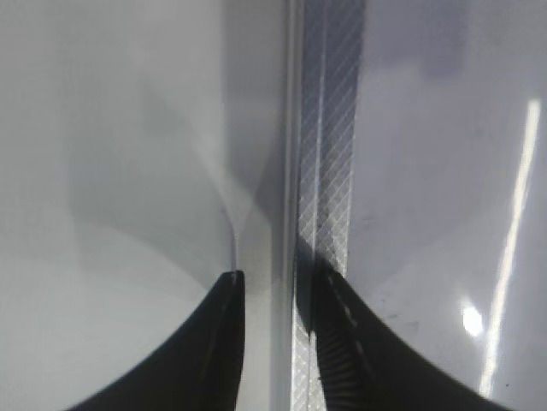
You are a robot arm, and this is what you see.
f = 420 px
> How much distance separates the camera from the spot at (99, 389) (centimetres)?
The camera is 12.4cm from the spot at (99, 389).
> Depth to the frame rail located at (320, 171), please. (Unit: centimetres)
Roughly 11.6cm.
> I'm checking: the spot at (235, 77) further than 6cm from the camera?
Yes.
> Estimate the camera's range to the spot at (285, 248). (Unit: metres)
I'd estimate 0.123m.
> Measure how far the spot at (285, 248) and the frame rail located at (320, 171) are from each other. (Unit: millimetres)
Estimated: 25mm.
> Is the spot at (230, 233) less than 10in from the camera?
Yes.
